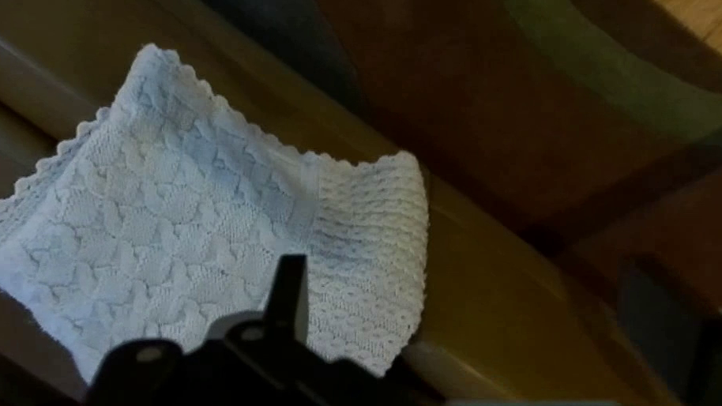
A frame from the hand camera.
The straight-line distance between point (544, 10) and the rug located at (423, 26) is 0.240 m.
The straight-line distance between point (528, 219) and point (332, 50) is 0.585 m.
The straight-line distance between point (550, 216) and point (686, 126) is 0.325 m.
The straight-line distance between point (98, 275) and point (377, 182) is 0.310 m.
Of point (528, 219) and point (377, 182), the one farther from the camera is point (528, 219).
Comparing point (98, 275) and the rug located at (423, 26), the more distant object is the rug located at (423, 26).
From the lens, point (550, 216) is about 1.327 m away.
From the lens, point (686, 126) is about 1.193 m away.
